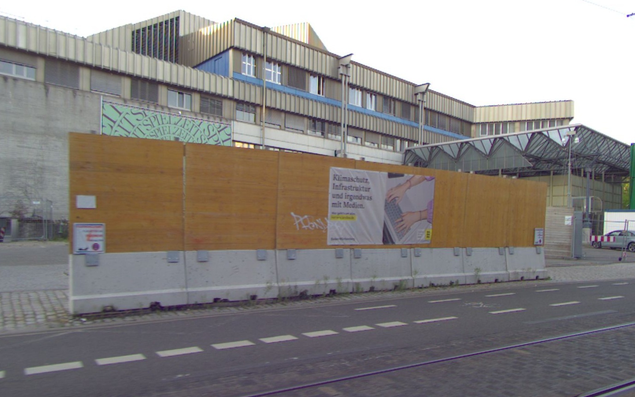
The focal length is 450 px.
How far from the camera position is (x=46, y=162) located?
24.9 metres

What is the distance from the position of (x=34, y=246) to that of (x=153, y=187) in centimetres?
1208

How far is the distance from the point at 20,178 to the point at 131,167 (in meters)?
20.5

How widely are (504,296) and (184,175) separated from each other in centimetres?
718

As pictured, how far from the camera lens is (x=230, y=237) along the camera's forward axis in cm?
907

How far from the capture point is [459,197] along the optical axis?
12974 millimetres

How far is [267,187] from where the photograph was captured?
9.54 m

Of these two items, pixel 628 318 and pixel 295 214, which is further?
pixel 295 214

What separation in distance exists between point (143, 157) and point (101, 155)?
2.41 feet

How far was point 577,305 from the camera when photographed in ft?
30.5

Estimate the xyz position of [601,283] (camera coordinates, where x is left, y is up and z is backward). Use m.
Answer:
(-8.01, -2.32, -13.41)

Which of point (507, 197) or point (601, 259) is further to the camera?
point (601, 259)

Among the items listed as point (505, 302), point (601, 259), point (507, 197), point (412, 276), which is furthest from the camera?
point (601, 259)

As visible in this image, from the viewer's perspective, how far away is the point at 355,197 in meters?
10.8

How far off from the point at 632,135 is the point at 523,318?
38.2m

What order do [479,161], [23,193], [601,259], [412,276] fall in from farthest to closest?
1. [479,161]
2. [23,193]
3. [601,259]
4. [412,276]

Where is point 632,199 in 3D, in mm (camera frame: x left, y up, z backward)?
(-24909, -181, -38162)

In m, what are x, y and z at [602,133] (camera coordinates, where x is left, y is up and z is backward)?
(-23.14, 5.02, -39.20)

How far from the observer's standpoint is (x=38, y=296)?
8.27m

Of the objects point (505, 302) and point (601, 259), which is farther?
point (601, 259)

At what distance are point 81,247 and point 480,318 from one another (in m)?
6.83

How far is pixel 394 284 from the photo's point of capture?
11.4 m

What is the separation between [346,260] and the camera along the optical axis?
10.7m
